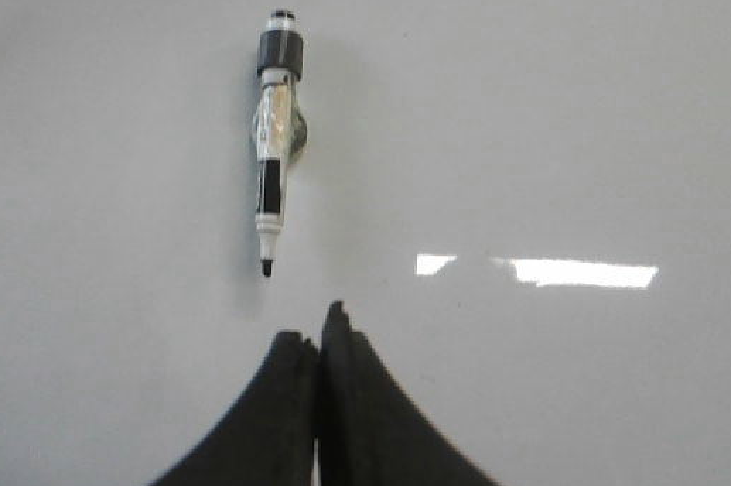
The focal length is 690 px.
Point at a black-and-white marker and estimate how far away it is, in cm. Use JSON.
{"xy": [273, 143], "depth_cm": 35.3}
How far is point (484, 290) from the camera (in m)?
0.36
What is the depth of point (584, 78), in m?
0.38
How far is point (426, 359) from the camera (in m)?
0.36
